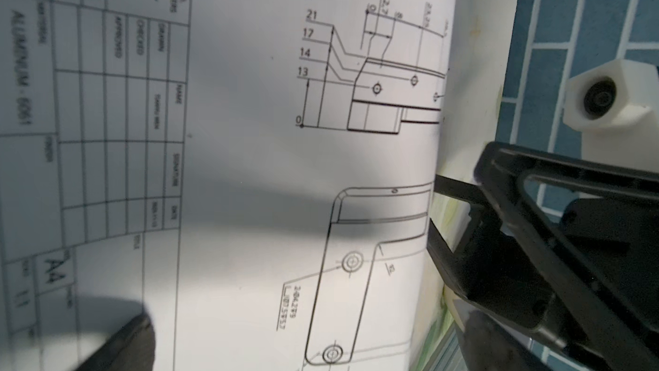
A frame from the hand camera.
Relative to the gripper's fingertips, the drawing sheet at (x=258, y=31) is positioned 1 inch left, 3 inches up and 1 inch forward.
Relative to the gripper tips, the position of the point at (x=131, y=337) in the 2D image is lower.
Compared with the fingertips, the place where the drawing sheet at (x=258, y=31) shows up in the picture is higher.
